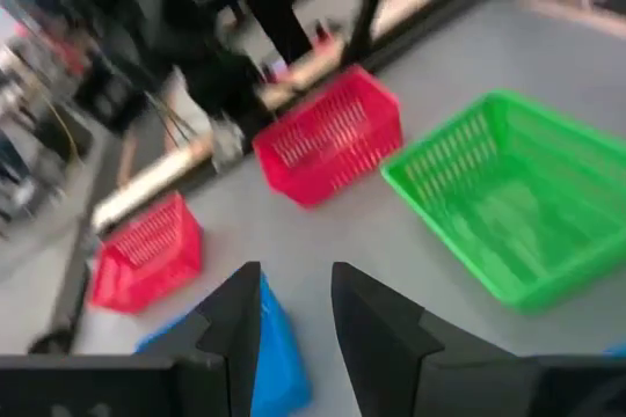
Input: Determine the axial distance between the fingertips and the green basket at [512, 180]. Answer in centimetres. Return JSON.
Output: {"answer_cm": 20.0}
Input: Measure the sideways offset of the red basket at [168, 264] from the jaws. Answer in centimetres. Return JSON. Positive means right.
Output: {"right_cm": -12.2}
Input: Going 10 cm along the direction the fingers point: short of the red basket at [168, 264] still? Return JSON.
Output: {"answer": true}
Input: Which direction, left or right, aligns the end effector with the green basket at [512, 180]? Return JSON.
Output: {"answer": "right"}
